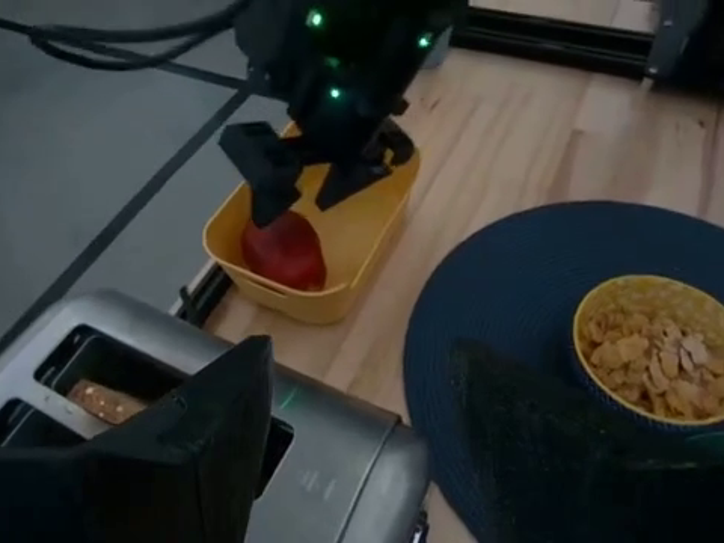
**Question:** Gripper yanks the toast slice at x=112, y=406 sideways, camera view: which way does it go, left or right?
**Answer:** right

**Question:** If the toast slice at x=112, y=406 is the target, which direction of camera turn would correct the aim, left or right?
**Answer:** left

